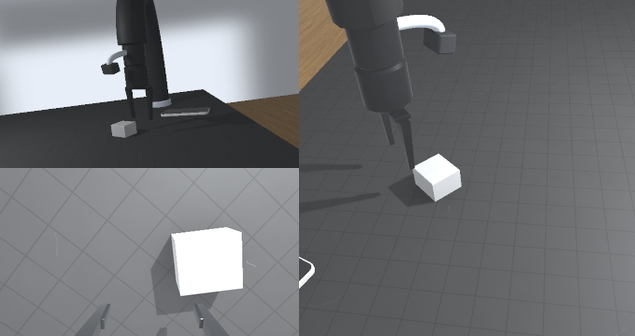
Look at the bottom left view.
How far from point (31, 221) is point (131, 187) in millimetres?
91

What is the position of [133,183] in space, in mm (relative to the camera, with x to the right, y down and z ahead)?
(-13, -57, 161)

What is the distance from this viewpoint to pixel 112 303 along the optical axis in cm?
18.9

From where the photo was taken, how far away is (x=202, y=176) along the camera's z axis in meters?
0.159

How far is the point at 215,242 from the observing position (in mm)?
141

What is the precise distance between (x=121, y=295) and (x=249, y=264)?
12.4 cm

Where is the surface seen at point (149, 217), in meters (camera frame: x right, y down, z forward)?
(0.000, -0.030, 0.168)

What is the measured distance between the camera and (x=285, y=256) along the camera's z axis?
175 mm

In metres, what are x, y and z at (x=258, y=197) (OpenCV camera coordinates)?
(0.094, -0.047, 0.162)

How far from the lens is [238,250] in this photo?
14.2 centimetres

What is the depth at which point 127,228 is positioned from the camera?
0.171 metres

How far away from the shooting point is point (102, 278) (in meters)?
0.183

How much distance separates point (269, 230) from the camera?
6.66 inches

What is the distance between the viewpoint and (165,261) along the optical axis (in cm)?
17.8

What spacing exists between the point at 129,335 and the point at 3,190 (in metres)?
0.171
